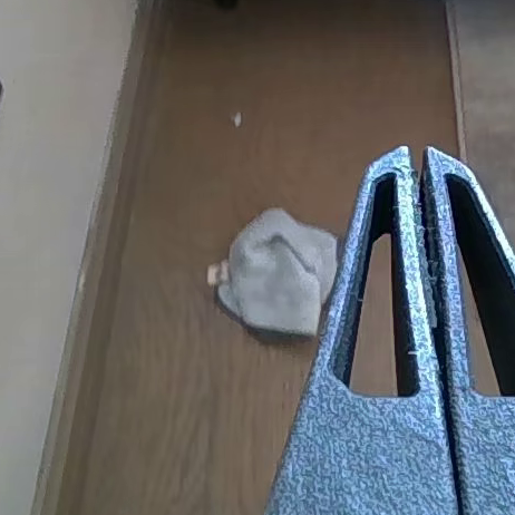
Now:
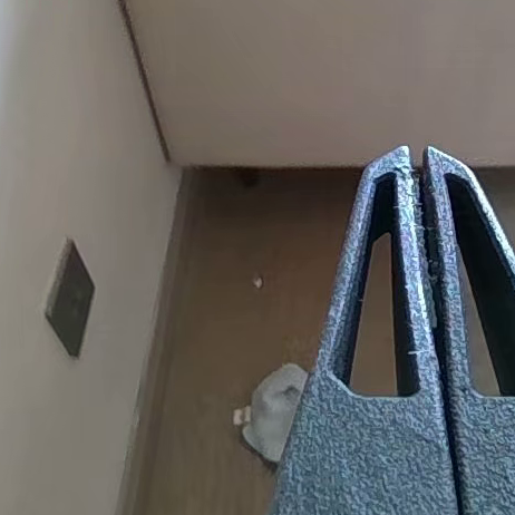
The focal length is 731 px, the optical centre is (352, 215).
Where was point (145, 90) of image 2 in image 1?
out of view
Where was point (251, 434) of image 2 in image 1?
[229, 294]
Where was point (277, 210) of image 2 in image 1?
[260, 36]
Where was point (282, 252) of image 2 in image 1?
[267, 85]
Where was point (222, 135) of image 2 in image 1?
out of view
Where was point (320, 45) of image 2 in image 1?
out of view
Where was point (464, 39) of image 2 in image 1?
out of view
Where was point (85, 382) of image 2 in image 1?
out of view
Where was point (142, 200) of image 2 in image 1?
out of view
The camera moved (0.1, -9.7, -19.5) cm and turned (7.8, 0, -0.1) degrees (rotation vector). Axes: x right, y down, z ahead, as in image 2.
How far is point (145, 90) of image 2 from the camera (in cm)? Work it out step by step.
Match in image 1: out of view, so can't triangulate
Depth by eye ~ 96.3 cm
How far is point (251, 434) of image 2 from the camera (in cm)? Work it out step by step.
Match in image 1: (229, 294)
Lens distortion: small
Without the rotation = (229, 294) rotated by (-7.8, 0, 0.1) degrees = (226, 397)
Parallax in y = 397 - 434 = -37 px
Pixels from centre = 397 - 215 = 182 px
Depth = (focal length * move down - pixels from centre * move ahead) / parallax = (731 * (-9.7) - 182 * (-19.5)) / (-37) = (-7090.7 - (-3549)) / (-37) = -3541.7 / (-37) = 95.7 cm
